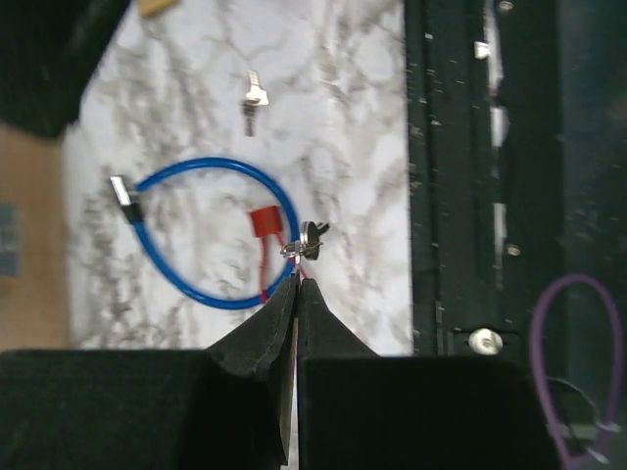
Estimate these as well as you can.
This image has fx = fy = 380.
From the viewpoint of this photo, pixel (x=50, y=266) is 51.7 cm away.
The z-distance from the camera to pixel (x=440, y=69) is 39.6 cm.
Between pixel (x=437, y=79) and pixel (x=120, y=196), the one that comes first in depth is pixel (x=437, y=79).
